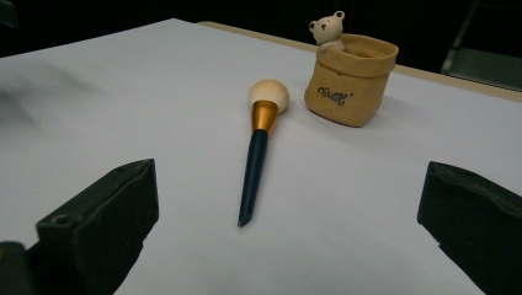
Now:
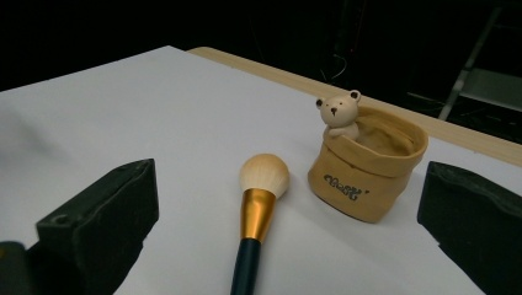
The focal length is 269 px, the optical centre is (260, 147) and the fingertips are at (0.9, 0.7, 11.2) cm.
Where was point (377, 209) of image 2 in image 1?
[361, 111]
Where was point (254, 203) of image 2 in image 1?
[262, 108]
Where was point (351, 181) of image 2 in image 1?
[339, 87]
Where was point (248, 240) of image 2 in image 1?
[258, 130]
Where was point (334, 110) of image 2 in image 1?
[323, 26]
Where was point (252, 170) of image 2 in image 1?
[259, 88]
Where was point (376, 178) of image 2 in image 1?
[358, 80]
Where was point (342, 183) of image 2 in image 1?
[332, 91]
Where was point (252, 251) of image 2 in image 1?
[261, 139]
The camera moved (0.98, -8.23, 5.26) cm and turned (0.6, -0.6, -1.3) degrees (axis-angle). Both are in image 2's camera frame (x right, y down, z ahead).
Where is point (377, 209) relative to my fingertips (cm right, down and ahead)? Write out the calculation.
Match in image 1: (361, 111)
Lens distortion: small
With the camera's turn undone = (361, 111) rotated by (-0.6, 0.6, 1.3) degrees = (365, 116)
Parallax in y = 116 − 209 = -93 px
Pixels from centre = 116 − 147 = -31 px
Depth = (focal length × move down − pixels from centre × move ahead) ÷ parallax = (269 × (-8.23) − (-31) × 5.26) ÷ (-93) = (-2213.87 − (-163.06)) ÷ (-93) = -2050.81 ÷ (-93) = 22.1 cm
Right of the camera = (x − centre x) × depth ÷ focal length = (377 − 260) × 22.1 ÷ 269 = 9.6 cm
Down from the camera = (y − centre y) × depth ÷ focal length = (209 − 147) × 22.1 ÷ 269 = 5.1 cm
Offset = (right, down, depth) − fingertips = (9.6, 5.1, 22.1) − (0.9, 0.7, 11.2) = (8.7, 4.4, 10.9) cm
Would closing now pinch that exact spot? no
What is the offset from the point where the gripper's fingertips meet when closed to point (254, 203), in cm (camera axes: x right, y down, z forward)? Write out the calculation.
Match in image 1: (262, 108)
Lens distortion: small
With the camera's turn undone = (262, 108) rotated by (-0.6, 0.6, 1.3) degrees = (266, 111)
Parallax in y = 111 − 203 = -92 px
Pixels from centre = 111 − 147 = -36 px
Depth = (focal length × move down − pixels from centre × move ahead) ÷ parallax = (269 × (-8.23) − (-36) × 5.26) ÷ (-92) = (-2213.87 − (-189.36)) ÷ (-92) = -2024.51 ÷ (-92) = 22.0 cm
Right of the camera = (x − centre x) × depth ÷ focal length = (254 − 260) × 22.0 ÷ 269 = -0.5 cm
Down from the camera = (y − centre y) × depth ÷ focal length = (203 − 147) × 22.0 ÷ 269 = 4.6 cm
Offset = (right, down, depth) − fingertips = (-0.5, 4.6, 22.0) − (0.9, 0.7, 11.2) = (-1.4, 3.9, 10.8) cm
Would closing now pinch that exact spot? no
